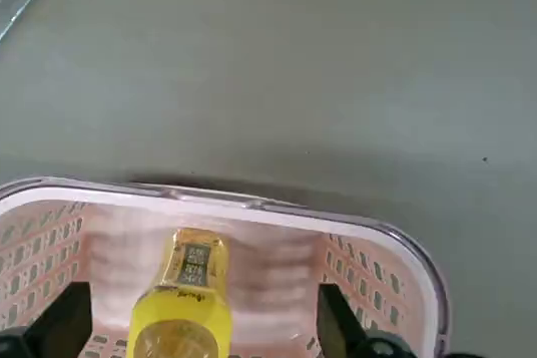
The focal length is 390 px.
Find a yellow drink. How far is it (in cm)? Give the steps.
Location: (182, 314)
Opposite edges: (133, 308), (231, 319)
Apparent span = sqrt((231 - 133)^2 + (319 - 308)^2) = 99 px
True span ≈ 5.9 cm
Depth = focal length * true span / apparent span = 390 * 5.9 / 99 = 23.2 cm
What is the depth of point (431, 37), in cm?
38.5
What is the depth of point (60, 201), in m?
0.224
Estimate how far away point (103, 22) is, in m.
0.375
